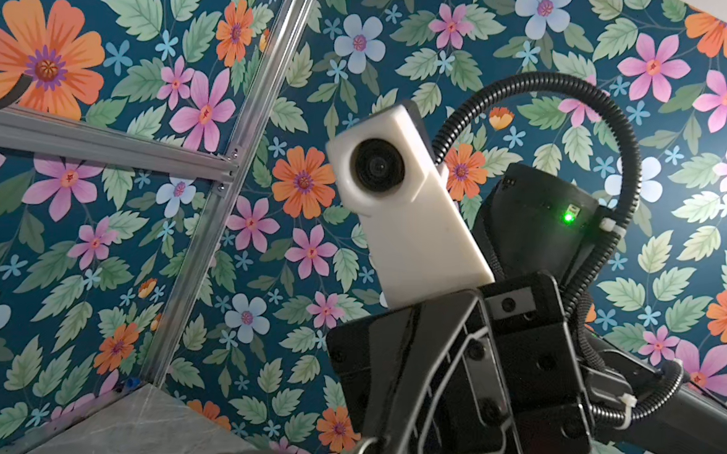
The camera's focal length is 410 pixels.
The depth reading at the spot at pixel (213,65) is 64.0cm.
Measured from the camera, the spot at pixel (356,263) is 75.4cm away.
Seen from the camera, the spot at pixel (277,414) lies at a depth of 79.2cm.
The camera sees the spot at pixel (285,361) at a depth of 78.6cm.
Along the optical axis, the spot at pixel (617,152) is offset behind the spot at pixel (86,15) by 21.5cm.
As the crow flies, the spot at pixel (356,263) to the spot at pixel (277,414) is 32.0cm.
